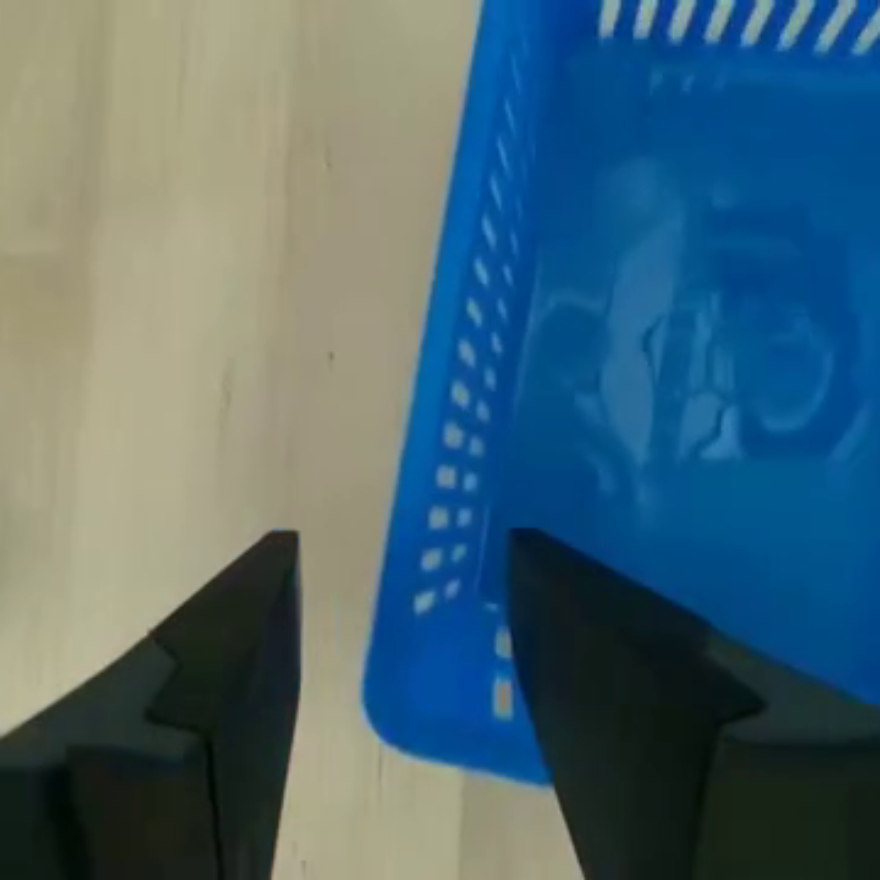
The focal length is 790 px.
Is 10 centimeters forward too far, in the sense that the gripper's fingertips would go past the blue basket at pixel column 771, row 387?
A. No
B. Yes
B

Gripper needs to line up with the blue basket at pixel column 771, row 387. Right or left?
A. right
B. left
A

